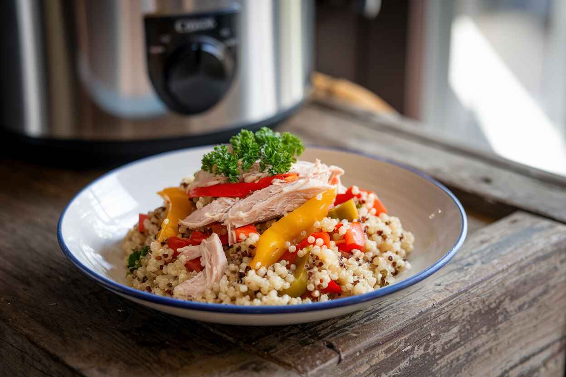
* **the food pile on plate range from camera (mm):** 533
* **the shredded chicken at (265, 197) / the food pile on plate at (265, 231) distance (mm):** 20
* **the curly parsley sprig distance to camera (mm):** 556
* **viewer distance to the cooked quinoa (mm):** 513
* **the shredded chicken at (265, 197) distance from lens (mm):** 540
